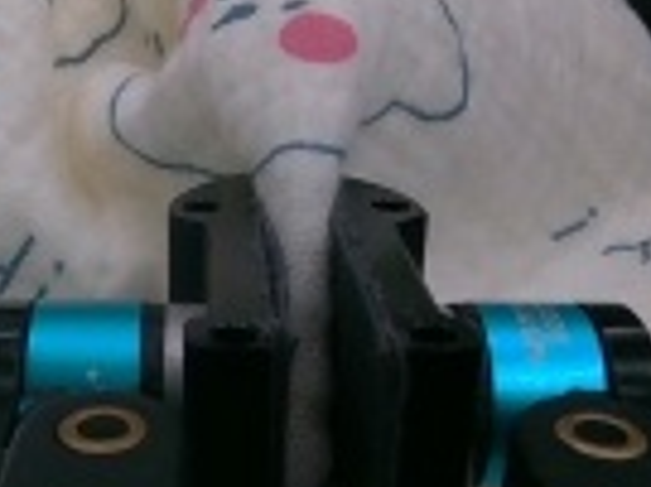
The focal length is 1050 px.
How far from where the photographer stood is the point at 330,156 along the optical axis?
0.108 metres

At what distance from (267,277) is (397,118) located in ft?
0.153

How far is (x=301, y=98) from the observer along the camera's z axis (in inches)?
4.48

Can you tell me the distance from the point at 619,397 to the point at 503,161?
6.2 cm

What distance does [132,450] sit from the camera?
6.6 centimetres

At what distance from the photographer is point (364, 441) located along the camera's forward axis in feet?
0.272

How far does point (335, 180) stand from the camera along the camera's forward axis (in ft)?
0.351

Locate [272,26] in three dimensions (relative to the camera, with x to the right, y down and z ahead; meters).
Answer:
(-0.007, -0.026, 0.124)

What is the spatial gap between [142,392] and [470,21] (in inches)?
3.15

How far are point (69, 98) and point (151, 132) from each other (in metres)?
0.016

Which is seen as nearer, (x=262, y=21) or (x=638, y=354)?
(x=638, y=354)

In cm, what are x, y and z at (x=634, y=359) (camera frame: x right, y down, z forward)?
(2.3, 0.9, 8.4)

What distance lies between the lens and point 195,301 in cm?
9.6

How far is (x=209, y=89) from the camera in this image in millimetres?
119

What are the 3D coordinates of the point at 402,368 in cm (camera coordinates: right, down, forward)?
(0.5, 0.9, 7.7)

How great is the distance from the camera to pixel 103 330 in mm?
81

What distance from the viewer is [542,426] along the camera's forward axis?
0.242 feet
